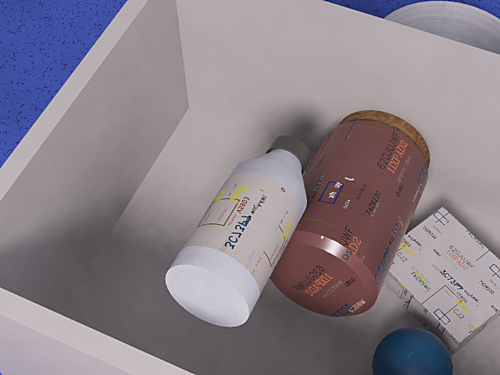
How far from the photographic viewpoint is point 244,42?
0.60 meters

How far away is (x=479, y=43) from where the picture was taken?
0.73 metres

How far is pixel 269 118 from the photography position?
670 millimetres

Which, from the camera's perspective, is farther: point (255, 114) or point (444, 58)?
point (255, 114)

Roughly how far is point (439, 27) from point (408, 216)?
259 mm

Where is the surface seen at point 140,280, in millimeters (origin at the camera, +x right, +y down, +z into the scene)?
(-89, 75, 616)

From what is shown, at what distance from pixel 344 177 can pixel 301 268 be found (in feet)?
0.24

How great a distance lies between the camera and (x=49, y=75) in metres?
0.74

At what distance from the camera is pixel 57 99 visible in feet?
1.65

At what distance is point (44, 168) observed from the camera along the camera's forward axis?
1.634 feet

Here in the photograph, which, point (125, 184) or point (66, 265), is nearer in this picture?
point (66, 265)

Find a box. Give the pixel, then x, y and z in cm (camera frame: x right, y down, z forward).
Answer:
(446, 280), at (15.0, 7.1, 58.2)

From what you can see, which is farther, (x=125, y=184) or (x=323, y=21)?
(x=125, y=184)

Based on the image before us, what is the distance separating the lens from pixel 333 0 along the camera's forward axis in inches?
31.08

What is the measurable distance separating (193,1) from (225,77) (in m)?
0.08

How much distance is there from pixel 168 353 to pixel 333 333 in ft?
0.42

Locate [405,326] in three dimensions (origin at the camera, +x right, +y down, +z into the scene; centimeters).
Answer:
(12.1, 10.8, 59.2)

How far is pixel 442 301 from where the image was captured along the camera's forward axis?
0.57 meters
